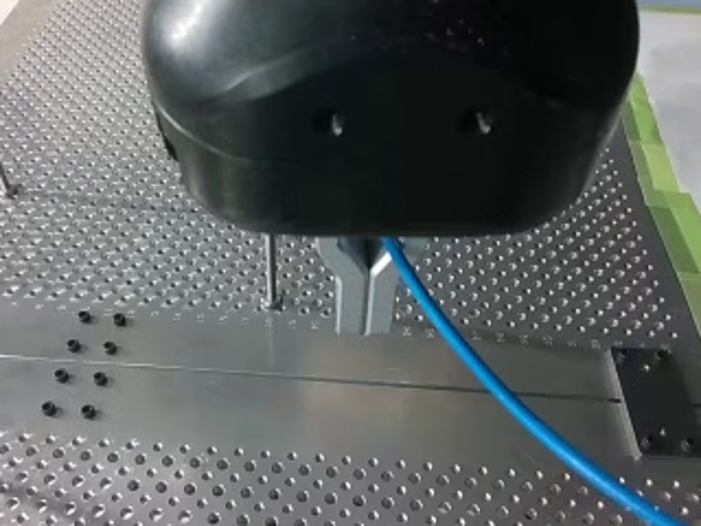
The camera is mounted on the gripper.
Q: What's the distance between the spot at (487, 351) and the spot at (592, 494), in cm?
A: About 13.6 centimetres apart.
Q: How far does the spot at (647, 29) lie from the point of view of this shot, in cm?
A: It's 98.7 centimetres away.
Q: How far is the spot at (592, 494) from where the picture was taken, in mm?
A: Looks like 486 millimetres.
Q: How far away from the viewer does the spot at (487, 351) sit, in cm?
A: I'd estimate 56.9 centimetres.
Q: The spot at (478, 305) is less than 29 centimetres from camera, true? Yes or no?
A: no
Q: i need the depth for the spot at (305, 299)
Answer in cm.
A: Approximately 59.5 centimetres.
